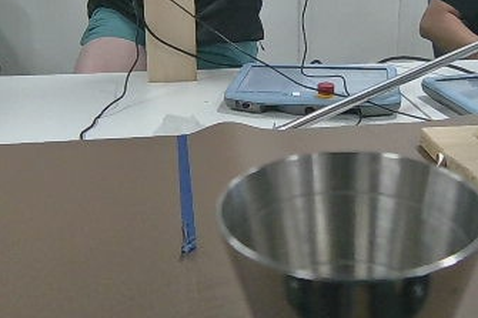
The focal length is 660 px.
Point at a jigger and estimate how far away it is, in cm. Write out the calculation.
Pixel: (350, 293)
Opposite edges: (241, 286), (464, 286)
Size in pixels = 464 − 241 = 223 px
True size ≈ 6.6 cm
Depth = focal length × true size ÷ size in pixels = 660 × 6.6 ÷ 223 = 19.5 cm
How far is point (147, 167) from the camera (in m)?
0.611
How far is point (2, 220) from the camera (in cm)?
50.9
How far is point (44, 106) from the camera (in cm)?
114.0
